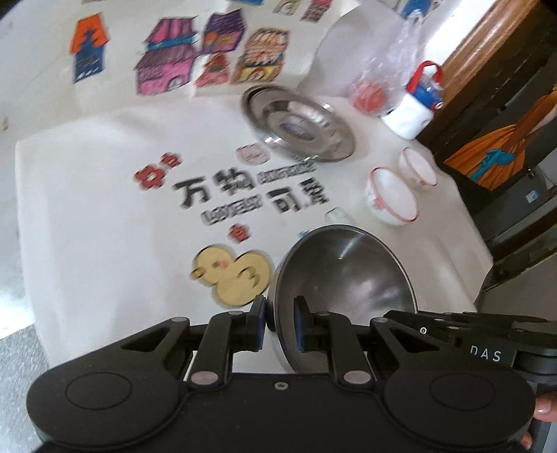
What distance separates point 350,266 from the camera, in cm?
Close to 19.4 cm.
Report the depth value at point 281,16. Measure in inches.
I'd say 10.3 in.
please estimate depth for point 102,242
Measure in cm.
The camera is 18.7 cm from point 102,242.
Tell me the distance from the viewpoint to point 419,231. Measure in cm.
Its depth is about 38.1 cm.
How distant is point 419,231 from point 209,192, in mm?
I get 324 mm.
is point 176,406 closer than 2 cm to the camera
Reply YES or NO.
NO
